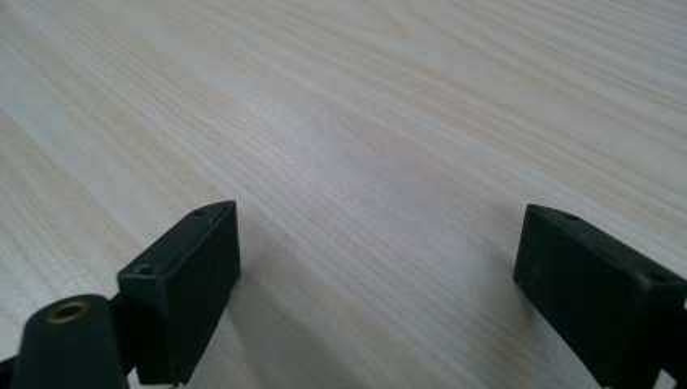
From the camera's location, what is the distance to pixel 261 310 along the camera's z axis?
9.9 centimetres

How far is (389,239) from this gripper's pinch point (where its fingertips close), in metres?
0.010

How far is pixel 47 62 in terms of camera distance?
14.6 centimetres

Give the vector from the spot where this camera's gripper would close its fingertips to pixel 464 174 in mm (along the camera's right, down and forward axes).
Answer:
(33, -13, 8)

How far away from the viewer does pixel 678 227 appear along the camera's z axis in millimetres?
110

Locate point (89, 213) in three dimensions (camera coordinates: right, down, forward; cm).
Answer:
(-8.2, 0.6, 11.3)

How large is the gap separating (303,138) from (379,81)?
0.133 feet

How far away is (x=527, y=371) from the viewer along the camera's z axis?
9.2cm

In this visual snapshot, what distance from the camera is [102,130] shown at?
0.424 ft

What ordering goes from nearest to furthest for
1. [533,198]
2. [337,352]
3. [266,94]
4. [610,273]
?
[610,273] < [337,352] < [533,198] < [266,94]

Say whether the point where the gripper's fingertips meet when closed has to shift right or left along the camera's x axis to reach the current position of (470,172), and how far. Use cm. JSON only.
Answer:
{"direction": "right", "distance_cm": 3.5}

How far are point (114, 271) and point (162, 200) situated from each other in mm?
26

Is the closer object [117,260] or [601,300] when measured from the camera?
[601,300]

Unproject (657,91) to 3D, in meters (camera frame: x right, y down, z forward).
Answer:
(0.124, -0.041, 0.138)

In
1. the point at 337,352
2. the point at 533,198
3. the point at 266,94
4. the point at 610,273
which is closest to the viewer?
the point at 610,273

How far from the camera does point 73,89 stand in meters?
0.139

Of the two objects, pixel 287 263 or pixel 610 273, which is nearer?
pixel 610 273

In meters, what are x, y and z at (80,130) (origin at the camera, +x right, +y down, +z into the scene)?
(-0.097, -0.024, 0.129)

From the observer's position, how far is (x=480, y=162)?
0.402ft

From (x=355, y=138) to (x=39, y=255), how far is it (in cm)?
10.6

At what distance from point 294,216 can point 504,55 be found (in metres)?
0.112

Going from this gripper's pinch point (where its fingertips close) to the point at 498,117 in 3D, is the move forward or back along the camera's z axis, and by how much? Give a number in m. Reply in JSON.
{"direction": "forward", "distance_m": 0.020}

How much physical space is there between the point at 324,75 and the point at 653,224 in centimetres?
12.5

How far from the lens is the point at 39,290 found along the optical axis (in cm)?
10.1

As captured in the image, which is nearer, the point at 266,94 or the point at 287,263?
the point at 287,263

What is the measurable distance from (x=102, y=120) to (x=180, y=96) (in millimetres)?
29

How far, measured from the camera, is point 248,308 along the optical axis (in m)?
0.099
